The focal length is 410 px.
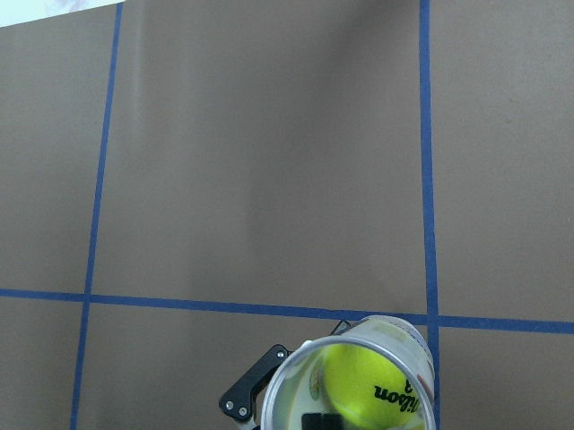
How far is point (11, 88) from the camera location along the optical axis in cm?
63.9

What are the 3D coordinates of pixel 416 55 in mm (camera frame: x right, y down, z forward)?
(139, -170, 445)

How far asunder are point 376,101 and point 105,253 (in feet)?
1.253

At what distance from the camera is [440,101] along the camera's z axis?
1.406ft

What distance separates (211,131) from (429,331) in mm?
335

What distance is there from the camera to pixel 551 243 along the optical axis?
0.375m

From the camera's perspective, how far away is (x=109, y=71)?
22.86 inches

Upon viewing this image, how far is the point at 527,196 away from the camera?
15.27 inches

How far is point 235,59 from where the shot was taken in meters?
0.518

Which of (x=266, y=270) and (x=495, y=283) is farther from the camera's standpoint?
(x=266, y=270)

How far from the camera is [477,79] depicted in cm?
42.1

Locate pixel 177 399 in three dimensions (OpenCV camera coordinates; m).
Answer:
(-0.124, 0.210, 0.467)

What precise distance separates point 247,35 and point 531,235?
0.392 metres

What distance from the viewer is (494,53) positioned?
419 mm

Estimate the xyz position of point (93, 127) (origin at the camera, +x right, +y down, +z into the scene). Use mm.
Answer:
(-268, -119, 573)

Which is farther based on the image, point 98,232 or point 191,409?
point 98,232

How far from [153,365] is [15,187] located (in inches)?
13.51

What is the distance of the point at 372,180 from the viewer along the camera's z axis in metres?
0.437

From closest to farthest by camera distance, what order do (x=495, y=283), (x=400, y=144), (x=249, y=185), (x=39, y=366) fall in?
(x=495, y=283)
(x=400, y=144)
(x=249, y=185)
(x=39, y=366)

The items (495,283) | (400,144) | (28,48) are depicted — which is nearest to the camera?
(495,283)

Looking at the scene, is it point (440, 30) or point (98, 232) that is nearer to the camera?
point (440, 30)

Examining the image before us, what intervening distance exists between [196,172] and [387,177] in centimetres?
22.9

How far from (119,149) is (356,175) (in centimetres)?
32.0
